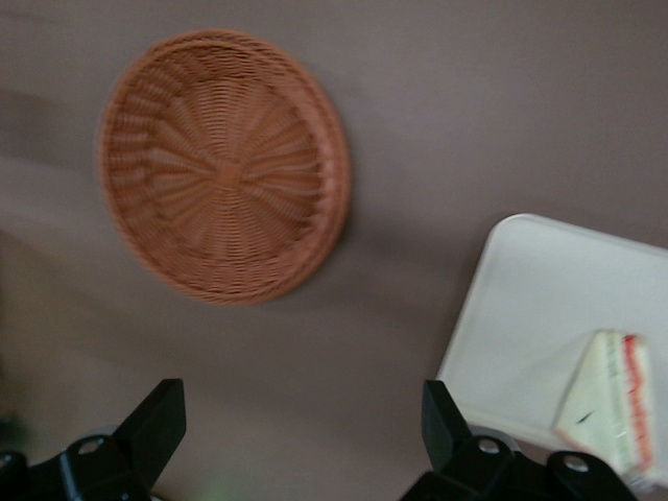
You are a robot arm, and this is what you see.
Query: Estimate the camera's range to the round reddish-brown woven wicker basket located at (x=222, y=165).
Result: 47.4 centimeters
